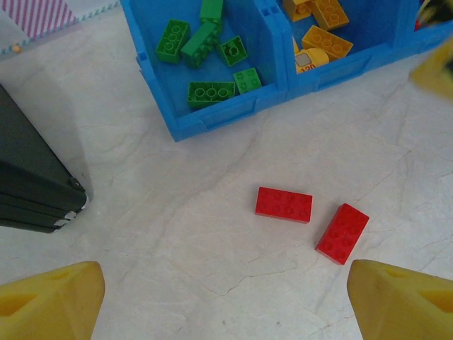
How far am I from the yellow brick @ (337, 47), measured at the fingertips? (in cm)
approx. 39.1 centimetres
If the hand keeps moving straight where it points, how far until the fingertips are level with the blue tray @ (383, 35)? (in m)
approx. 0.314 metres
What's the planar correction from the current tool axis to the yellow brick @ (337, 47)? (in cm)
right 16.0 centimetres; up 5.8 centimetres
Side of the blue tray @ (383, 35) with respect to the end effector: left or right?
right
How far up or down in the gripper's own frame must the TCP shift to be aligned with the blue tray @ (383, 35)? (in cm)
up 7.3 centimetres
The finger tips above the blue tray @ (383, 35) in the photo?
no
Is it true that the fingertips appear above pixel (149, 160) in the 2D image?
no
